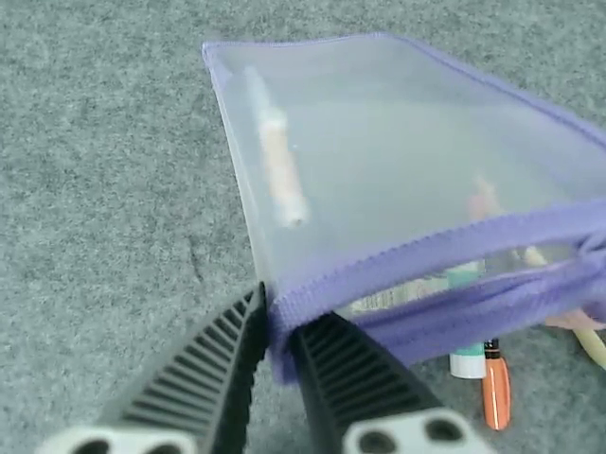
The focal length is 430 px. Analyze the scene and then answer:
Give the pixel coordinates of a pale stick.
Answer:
(279, 169)

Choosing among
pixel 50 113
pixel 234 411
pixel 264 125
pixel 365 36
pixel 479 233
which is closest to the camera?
pixel 234 411

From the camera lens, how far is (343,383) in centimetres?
8.9

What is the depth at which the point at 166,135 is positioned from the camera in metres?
0.259

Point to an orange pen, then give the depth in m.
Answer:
(494, 390), 0.253 m

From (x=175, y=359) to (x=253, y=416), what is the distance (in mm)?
172

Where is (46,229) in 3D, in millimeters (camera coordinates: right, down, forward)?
(-146, 1, 247)

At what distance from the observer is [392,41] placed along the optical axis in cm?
27.9

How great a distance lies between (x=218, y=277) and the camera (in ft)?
0.830

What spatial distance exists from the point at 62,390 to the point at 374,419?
22.4cm

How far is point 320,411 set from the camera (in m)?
0.084

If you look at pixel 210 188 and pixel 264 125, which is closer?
pixel 264 125

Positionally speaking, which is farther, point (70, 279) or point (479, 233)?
point (70, 279)

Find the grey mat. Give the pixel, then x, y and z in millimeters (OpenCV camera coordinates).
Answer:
[96,141], at (-122, -51, 254)

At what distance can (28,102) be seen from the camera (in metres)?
0.253

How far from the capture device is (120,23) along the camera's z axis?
0.264 m

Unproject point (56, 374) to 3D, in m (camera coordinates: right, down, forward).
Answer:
(-0.137, 0.082, 0.239)

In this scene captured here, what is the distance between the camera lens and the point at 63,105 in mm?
255

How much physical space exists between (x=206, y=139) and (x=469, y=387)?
0.721 feet

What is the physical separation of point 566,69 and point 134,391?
1.079 feet

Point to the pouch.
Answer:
[379,160]
